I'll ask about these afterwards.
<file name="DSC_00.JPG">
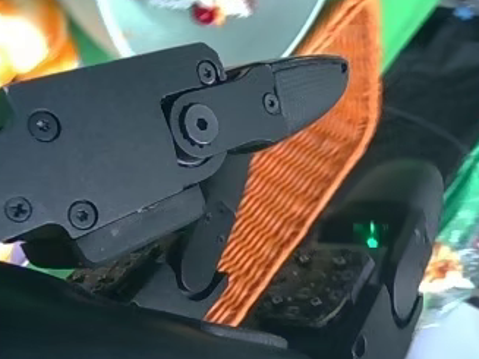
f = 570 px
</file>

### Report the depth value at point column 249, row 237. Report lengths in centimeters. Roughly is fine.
~52 cm.

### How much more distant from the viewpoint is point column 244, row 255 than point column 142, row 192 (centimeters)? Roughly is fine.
~40 cm.

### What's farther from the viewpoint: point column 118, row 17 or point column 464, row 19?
Point column 464, row 19.

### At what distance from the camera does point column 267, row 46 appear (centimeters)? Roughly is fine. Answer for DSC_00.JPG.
~36 cm.

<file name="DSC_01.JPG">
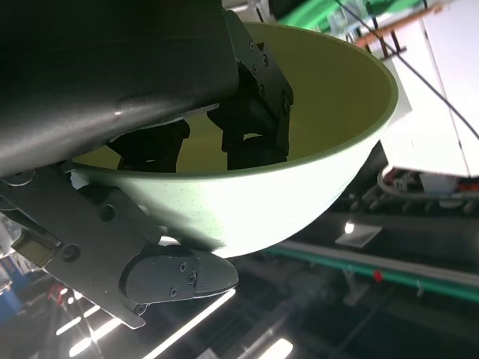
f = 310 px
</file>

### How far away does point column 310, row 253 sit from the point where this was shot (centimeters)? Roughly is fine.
~422 cm.

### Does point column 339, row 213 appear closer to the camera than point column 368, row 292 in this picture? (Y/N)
N.

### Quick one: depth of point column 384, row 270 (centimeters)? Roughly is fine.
~340 cm.

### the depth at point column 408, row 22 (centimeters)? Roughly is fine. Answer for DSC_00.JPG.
~75 cm.

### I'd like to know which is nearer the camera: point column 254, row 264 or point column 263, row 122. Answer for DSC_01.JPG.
Point column 263, row 122.

